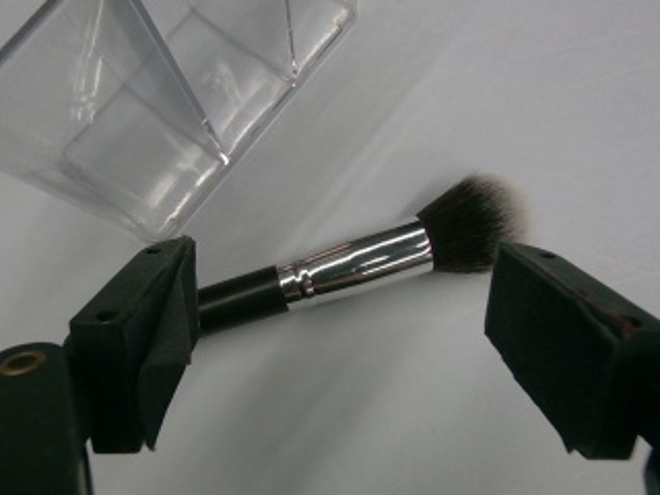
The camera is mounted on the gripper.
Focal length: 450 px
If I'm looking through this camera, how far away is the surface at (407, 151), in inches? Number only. 6.8
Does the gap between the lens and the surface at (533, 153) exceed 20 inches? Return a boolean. false
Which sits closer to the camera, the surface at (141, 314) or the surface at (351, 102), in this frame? surface at (141, 314)
